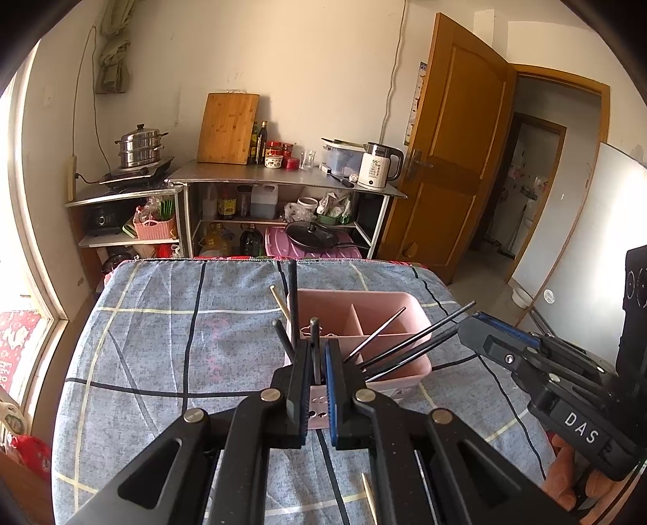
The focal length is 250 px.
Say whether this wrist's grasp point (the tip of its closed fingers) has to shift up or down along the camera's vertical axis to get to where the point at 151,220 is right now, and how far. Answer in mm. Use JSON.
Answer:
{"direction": "up", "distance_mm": 336}

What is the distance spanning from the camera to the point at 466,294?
6.411 feet

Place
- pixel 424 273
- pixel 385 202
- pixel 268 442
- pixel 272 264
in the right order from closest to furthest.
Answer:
pixel 268 442, pixel 272 264, pixel 424 273, pixel 385 202

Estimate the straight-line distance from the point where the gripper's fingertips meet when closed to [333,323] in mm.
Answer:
155

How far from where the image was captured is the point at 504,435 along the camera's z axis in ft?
0.85

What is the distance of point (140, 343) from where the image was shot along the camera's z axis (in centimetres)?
30.2

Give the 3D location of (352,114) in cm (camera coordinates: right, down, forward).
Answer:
(19.9, -107.0, 130.2)

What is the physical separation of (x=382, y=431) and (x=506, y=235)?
162.88 inches

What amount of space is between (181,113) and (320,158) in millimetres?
944

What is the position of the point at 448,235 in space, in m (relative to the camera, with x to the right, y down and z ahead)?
(0.930, -0.347, 1.621)

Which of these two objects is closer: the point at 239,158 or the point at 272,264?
the point at 272,264

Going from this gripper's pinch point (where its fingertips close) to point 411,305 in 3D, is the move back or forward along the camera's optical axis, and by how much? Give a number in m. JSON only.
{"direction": "forward", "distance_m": 0.150}

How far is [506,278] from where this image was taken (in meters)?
2.36

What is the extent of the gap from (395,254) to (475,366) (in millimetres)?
1308

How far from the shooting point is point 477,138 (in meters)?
1.17

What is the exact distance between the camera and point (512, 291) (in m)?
2.21

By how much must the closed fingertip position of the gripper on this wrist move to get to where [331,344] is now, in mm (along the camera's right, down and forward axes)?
(5, -6, -17)

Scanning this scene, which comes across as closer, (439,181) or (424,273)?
(424,273)

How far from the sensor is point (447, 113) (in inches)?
41.36

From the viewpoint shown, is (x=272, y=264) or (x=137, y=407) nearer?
(x=137, y=407)

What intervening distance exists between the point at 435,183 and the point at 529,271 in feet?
6.03

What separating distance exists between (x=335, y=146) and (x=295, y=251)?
2.064 ft

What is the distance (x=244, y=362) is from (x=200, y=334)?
89 millimetres

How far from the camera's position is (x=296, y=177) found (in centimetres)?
116.7

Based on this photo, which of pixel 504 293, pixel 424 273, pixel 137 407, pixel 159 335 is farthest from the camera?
pixel 504 293

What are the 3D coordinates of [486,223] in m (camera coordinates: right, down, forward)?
(2.215, -0.799, 2.722)

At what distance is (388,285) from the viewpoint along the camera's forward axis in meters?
0.54
